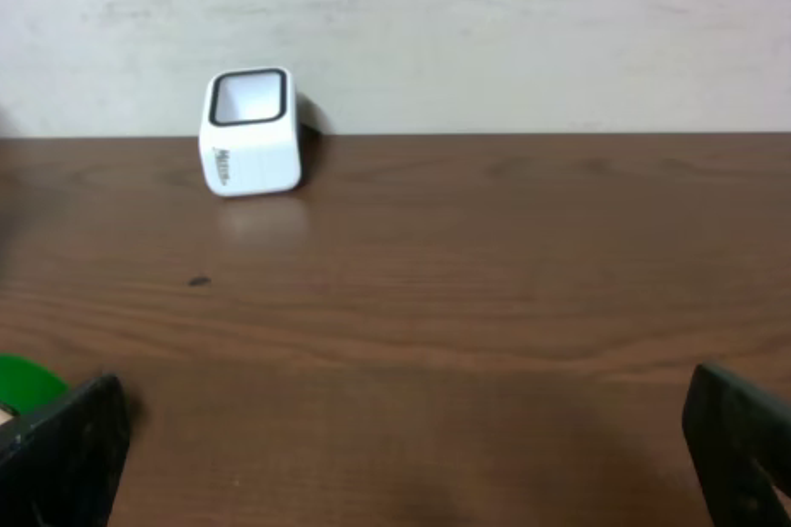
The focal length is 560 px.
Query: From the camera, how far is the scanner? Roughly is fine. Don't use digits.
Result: Four hundred ninety-one millimetres.
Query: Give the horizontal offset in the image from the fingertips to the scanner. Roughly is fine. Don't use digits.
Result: Left by one hundred thirty-four millimetres.
